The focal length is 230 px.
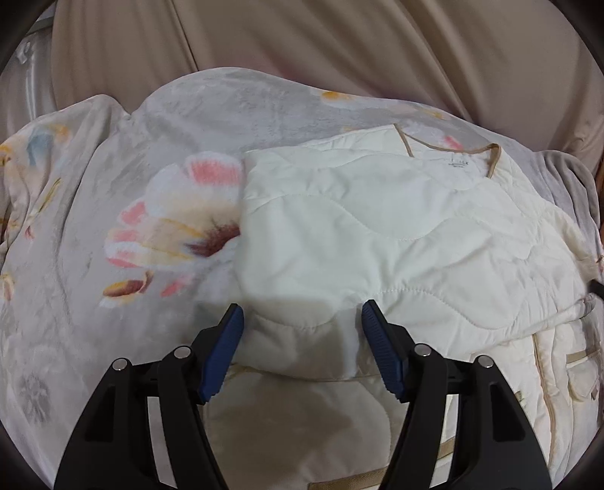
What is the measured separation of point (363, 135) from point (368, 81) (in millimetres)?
224

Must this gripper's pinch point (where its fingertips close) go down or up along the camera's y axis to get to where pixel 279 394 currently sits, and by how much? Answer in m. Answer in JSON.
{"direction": "down", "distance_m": 0.044}

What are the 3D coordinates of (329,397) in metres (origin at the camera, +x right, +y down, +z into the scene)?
(0.016, 0.078, 0.104)

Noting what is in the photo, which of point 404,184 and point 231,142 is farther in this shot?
point 231,142

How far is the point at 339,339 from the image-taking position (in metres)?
0.11

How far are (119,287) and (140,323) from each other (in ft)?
0.15

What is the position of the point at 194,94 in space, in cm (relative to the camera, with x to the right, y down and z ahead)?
(-17.2, -25.0, 29.4)

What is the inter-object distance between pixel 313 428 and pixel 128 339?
5.70 inches

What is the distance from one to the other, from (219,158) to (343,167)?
15.4 cm

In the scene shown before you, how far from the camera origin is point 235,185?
234mm

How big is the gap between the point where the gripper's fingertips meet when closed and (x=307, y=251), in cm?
3.4

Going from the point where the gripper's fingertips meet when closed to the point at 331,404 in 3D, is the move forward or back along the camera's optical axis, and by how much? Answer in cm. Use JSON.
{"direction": "back", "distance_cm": 2.8}

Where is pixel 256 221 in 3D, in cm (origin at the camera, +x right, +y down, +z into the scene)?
(-2.8, -1.7, 14.9)

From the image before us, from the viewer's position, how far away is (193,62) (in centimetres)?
32.0

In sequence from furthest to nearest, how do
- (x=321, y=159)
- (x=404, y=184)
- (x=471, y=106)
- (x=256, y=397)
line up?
1. (x=471, y=106)
2. (x=321, y=159)
3. (x=404, y=184)
4. (x=256, y=397)

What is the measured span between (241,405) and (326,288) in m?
0.08

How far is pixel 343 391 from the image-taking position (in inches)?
4.14

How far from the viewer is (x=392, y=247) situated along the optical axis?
5.34 inches

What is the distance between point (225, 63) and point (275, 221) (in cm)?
40.8

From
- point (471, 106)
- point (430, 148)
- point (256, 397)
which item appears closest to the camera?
point (256, 397)

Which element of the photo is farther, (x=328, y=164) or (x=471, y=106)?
(x=471, y=106)

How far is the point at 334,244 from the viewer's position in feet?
0.46

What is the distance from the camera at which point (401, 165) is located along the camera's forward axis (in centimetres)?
17.6

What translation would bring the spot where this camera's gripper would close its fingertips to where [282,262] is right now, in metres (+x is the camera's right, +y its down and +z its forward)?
(-0.010, -0.026, 0.003)

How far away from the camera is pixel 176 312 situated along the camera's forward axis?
150mm

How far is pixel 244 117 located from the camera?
0.967ft
